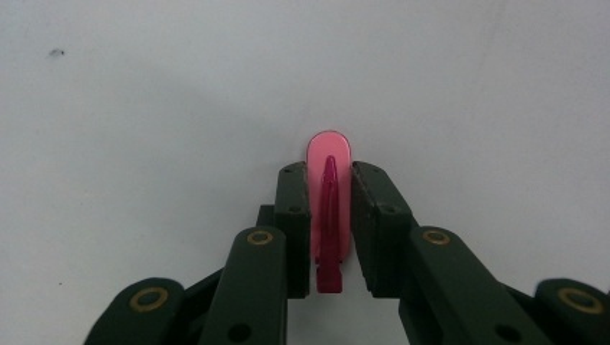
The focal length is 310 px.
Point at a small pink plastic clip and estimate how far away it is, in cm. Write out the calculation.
Position in the image: (328, 209)
Opposite edges: (328, 131), (328, 292)
Span in pixels = 292 - 131 = 161 px
Actual span ≈ 5.1 cm
Depth = focal length · actual span / span in pixels = 310 · 5.1 / 161 = 9.8 cm
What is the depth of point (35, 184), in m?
0.112
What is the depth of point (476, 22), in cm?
10.7
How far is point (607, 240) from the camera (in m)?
0.112
